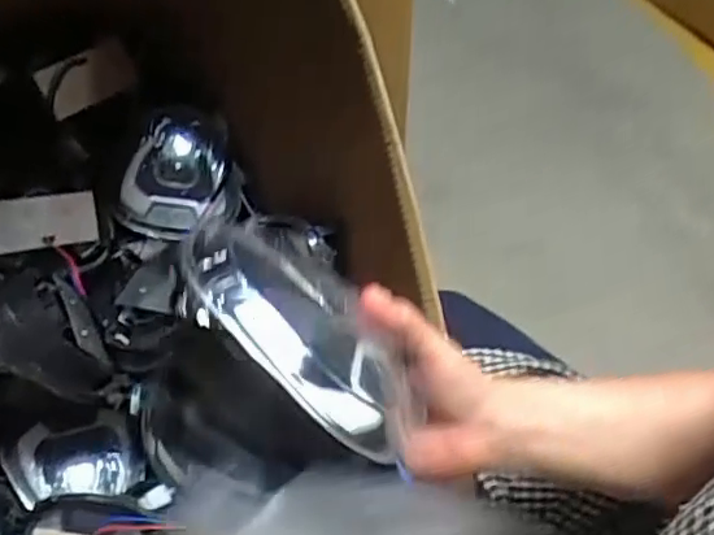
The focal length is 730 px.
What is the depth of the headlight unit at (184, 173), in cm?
82.2
